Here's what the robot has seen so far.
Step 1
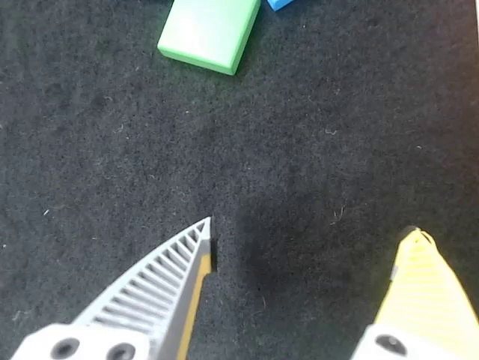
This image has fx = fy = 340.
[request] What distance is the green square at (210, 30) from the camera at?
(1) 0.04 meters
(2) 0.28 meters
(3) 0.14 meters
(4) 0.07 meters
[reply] (3)
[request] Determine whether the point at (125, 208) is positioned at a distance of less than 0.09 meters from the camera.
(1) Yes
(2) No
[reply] (2)
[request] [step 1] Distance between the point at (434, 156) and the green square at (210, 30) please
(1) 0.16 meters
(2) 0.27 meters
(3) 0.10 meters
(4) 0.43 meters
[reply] (3)
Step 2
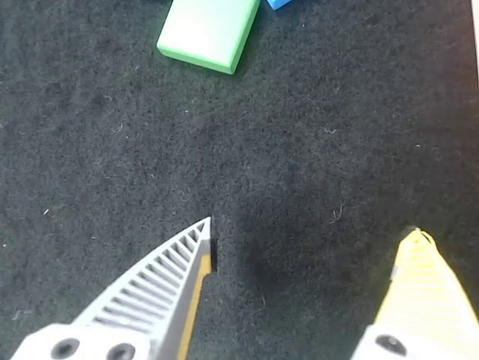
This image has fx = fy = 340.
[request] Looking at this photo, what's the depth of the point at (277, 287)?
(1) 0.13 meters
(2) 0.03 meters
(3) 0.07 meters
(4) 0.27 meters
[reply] (1)
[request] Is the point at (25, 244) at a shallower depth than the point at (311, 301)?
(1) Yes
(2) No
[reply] (2)
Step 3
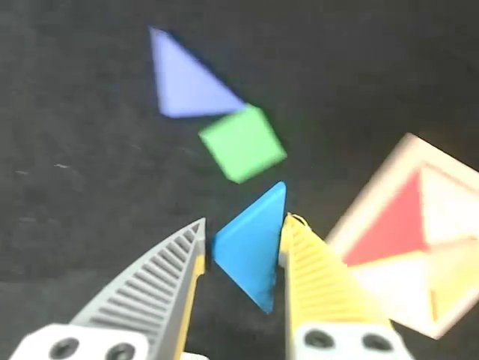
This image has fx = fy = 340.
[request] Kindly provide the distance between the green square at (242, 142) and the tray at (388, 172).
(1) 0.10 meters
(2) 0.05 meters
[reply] (1)
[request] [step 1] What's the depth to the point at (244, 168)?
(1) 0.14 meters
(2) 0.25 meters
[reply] (1)
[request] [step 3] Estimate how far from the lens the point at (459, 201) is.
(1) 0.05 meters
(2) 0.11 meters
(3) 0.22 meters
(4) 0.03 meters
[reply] (3)
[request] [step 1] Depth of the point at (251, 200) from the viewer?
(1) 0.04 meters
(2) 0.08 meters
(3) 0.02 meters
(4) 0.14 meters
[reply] (4)
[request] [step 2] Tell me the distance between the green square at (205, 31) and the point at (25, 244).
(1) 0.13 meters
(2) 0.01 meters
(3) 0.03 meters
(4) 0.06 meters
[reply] (1)
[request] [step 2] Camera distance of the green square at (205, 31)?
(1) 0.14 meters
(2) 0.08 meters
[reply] (1)
